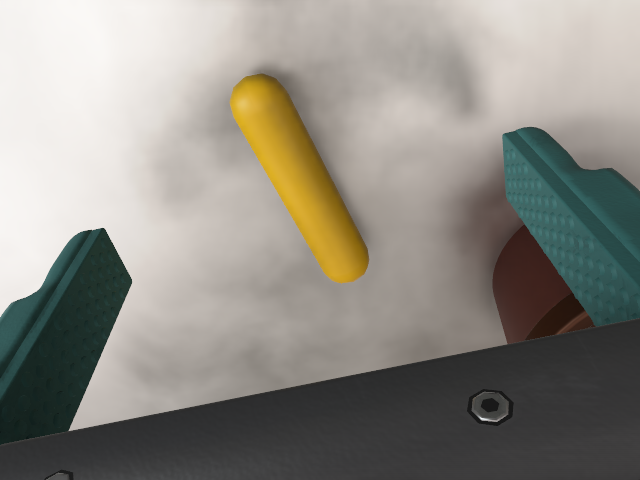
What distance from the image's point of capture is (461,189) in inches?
7.47

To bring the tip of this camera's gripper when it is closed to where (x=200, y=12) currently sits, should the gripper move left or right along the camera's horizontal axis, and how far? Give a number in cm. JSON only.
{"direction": "left", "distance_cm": 3.0}

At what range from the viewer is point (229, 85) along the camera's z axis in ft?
0.550

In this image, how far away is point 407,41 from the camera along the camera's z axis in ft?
0.533

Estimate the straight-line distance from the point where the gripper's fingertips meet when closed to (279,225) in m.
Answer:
0.044

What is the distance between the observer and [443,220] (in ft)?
0.644

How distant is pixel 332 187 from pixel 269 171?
2.1 centimetres

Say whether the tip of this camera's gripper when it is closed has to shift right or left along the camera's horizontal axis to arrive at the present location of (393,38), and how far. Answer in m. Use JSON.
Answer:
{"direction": "right", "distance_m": 0.026}

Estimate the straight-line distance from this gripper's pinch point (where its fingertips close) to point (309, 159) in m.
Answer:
0.021

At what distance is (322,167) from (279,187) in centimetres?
1.5

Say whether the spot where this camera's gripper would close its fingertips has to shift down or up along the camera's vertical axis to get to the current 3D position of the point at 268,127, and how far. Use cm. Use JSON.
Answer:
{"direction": "up", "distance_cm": 2.5}

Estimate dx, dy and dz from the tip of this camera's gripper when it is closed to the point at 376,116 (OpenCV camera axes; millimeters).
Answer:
(22, -32, 22)

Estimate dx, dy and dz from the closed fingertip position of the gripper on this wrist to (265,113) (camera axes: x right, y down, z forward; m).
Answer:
(-0.011, -0.028, 0.002)

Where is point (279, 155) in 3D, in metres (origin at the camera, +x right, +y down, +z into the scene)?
(-0.012, -0.025, 0.161)

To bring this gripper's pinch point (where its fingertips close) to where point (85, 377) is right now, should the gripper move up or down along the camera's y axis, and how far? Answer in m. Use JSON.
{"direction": "down", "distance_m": 0.040}

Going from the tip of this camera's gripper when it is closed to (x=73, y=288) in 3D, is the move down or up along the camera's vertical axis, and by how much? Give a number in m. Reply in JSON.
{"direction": "down", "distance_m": 0.020}

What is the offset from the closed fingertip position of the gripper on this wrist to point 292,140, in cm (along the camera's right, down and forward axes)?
(-0.4, -2.2, 0.8)

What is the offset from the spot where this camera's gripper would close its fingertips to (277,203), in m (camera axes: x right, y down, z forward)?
(-0.011, -0.005, 0.038)

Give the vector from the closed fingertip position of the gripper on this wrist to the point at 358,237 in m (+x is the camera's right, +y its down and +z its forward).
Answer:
(0.017, 0.007, 0.033)

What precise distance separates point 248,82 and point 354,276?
74 mm
